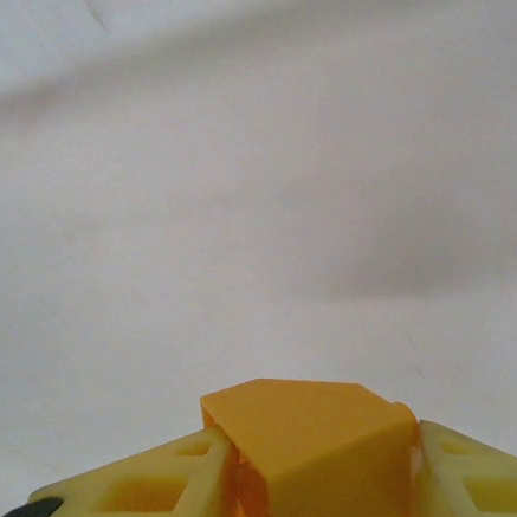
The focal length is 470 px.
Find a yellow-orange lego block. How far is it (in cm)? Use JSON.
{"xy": [324, 446], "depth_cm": 7.7}
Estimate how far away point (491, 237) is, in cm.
14.6
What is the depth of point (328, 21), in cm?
14.8
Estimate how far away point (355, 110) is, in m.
0.150
